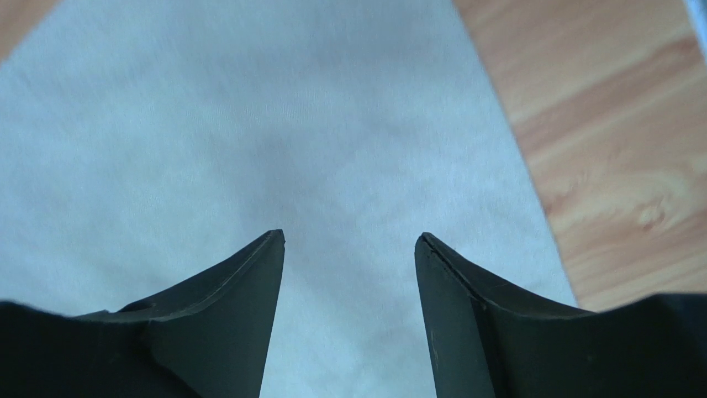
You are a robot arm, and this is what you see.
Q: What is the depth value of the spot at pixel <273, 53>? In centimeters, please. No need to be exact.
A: ~21 cm
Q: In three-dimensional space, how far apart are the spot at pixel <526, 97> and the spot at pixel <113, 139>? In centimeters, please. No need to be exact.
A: ~27 cm
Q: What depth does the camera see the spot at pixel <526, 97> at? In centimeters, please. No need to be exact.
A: ~21 cm
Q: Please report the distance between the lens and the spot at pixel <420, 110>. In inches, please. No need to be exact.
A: ~9 in
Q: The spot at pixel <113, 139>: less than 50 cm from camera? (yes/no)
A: Yes
